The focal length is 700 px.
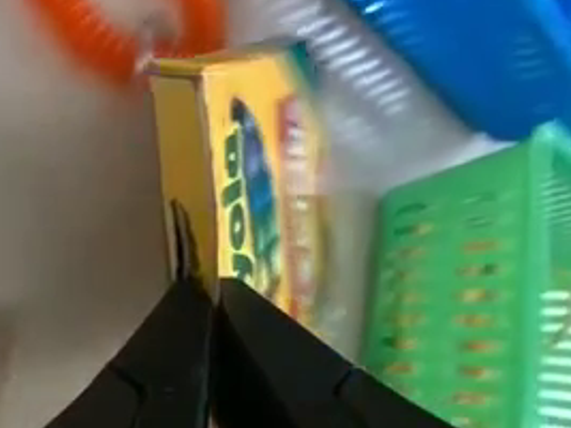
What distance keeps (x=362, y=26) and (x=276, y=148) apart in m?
0.123

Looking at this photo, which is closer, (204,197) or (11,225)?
(204,197)

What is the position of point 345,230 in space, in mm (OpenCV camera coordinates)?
(18, 5, 230)

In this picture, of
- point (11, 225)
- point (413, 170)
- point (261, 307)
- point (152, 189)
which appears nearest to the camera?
point (261, 307)

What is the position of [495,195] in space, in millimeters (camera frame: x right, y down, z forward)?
(58, -5, 210)

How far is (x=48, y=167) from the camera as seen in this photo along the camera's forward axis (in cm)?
14.7

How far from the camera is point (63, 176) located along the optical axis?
150mm

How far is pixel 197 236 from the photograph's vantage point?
110 millimetres

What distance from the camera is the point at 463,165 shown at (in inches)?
8.80

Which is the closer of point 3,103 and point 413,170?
point 3,103

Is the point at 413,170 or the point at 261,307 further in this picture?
the point at 413,170

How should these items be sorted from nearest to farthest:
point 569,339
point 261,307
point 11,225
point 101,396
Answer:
point 101,396, point 261,307, point 11,225, point 569,339

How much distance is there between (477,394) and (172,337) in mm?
135

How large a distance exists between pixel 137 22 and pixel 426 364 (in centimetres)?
12.7

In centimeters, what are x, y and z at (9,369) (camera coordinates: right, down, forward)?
(-5.7, 3.2, 13.7)

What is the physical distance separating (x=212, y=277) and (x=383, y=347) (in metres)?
0.131

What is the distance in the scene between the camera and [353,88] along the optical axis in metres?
0.240

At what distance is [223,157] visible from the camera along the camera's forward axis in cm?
11.2

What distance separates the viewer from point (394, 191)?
24.4 centimetres

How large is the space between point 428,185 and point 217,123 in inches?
5.27

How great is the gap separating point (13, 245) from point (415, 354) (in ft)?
0.416

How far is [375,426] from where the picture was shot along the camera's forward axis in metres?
0.065

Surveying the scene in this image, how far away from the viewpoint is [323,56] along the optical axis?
0.750 ft
